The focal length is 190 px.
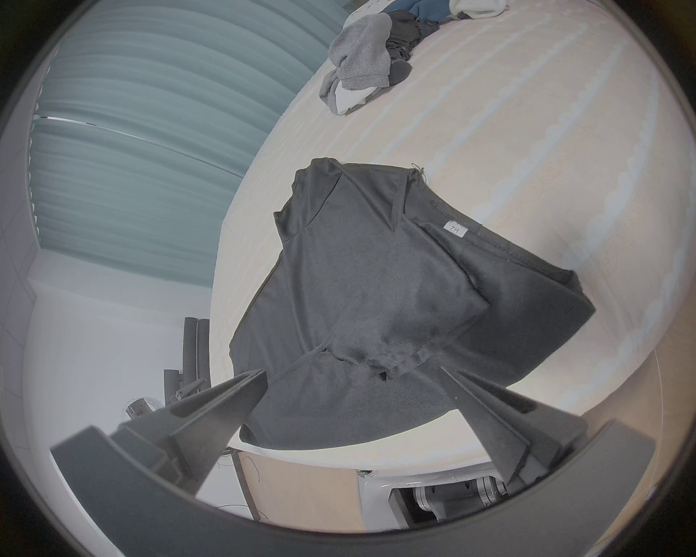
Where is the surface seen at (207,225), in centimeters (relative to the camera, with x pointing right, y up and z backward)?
(-143.4, 55.6, -162.5)

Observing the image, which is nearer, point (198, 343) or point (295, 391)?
point (295, 391)

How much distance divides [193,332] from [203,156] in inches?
69.00

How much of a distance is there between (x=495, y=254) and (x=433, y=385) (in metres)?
0.108

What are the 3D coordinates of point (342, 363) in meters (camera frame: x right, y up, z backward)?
(-0.005, -0.088, -0.189)

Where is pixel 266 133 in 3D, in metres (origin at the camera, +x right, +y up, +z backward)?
(-0.621, 1.121, -1.166)

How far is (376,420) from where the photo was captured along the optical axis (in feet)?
0.483

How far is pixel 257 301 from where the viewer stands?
397 mm

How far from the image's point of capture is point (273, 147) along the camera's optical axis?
0.715 meters

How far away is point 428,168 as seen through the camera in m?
0.174

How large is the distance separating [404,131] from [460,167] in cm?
10.7

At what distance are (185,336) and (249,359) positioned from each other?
2.010 meters

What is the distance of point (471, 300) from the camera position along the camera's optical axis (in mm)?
118

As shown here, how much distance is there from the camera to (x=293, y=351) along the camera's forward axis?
0.860ft

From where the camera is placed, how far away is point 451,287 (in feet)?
0.428

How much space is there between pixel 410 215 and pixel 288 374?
0.878 ft

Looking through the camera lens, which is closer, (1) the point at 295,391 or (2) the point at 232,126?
(1) the point at 295,391

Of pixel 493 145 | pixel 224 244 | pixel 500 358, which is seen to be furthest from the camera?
pixel 224 244

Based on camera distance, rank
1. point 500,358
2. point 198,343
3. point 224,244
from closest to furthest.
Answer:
point 500,358
point 224,244
point 198,343

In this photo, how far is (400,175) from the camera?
191mm

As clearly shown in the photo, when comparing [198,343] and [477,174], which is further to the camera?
[198,343]

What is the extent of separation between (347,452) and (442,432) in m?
0.115

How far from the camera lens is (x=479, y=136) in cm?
13.6
